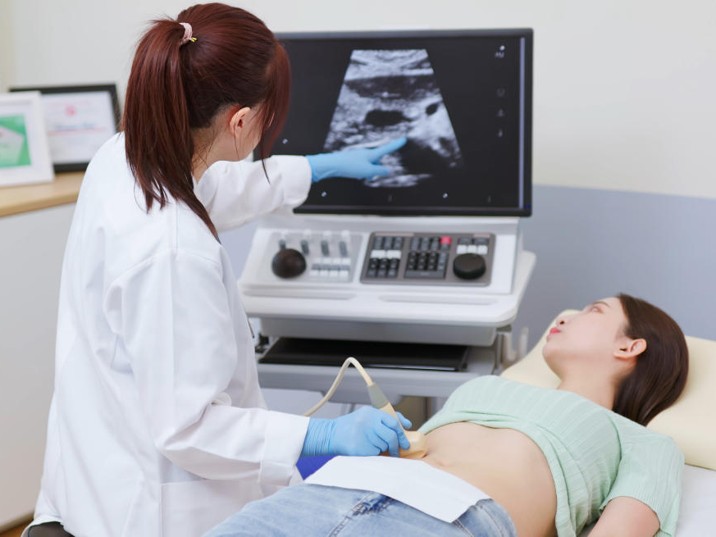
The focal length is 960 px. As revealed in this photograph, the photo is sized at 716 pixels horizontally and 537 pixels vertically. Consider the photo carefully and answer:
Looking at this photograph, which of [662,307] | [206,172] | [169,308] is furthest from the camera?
[662,307]

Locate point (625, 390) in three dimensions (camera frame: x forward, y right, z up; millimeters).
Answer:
(1811, 498, -228)

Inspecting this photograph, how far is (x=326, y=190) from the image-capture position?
207 centimetres

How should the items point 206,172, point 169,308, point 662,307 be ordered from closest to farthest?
point 169,308 < point 206,172 < point 662,307

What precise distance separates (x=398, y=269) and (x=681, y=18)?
879 millimetres

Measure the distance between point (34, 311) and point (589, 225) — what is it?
1.44 meters

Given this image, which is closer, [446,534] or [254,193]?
[446,534]

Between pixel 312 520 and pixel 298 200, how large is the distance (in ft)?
2.67

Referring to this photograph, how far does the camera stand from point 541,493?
151cm

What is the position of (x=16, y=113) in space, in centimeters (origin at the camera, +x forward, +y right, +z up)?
(259, -94, 43)

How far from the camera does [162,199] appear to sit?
49.2 inches

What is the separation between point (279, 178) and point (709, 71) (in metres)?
1.02

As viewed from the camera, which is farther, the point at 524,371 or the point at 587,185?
the point at 587,185

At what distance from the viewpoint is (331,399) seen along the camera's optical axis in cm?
197

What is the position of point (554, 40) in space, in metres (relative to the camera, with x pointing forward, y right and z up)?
(2.32, 0.47, 0.55)

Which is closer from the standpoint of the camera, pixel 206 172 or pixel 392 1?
pixel 206 172

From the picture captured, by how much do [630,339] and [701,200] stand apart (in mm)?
586

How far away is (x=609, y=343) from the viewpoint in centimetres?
182

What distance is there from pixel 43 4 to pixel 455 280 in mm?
1808

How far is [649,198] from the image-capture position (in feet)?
7.54

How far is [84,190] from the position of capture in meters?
1.38

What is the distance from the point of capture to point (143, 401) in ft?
4.10

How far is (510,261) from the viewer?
196 centimetres
